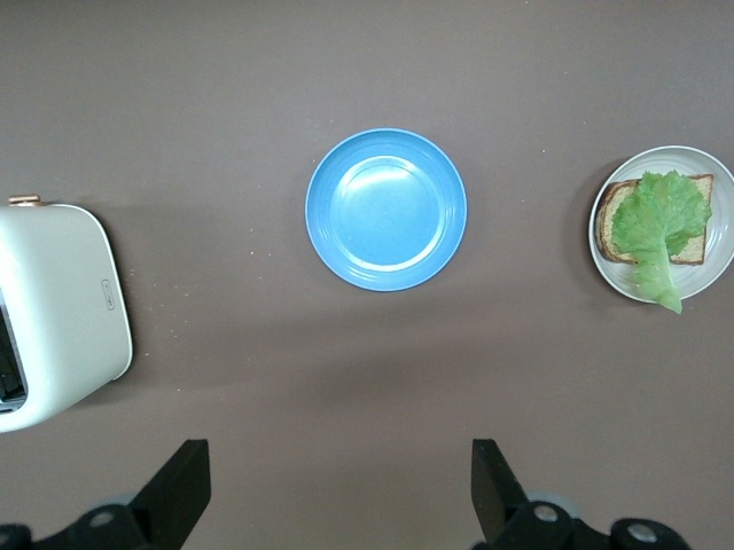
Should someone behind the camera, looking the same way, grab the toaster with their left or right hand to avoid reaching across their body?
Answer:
Left.
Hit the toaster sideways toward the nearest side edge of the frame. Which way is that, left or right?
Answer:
Left.
